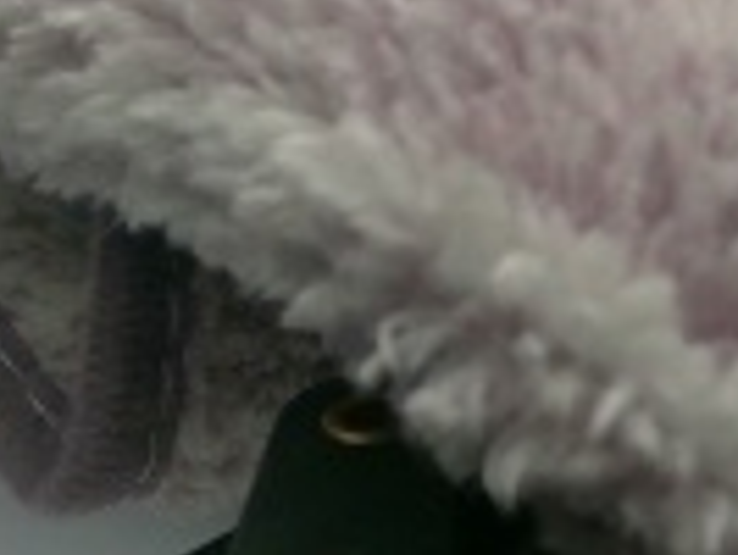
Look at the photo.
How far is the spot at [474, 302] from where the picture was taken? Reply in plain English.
The spot at [474, 302] sits 6.3 centimeters from the camera.
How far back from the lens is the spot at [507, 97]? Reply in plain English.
The camera depth at the spot at [507, 97] is 6.4 centimeters.
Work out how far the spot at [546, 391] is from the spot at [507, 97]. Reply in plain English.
Straight-line distance, the spot at [546, 391] to the spot at [507, 97]: 1.6 centimeters.
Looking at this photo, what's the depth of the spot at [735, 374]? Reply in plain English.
The picture puts the spot at [735, 374] at a depth of 6.2 centimeters.
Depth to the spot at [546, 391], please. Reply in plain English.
Seen from the camera, the spot at [546, 391] lies at a depth of 6.2 centimeters.
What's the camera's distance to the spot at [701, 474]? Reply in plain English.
The camera depth at the spot at [701, 474] is 6.0 centimeters.
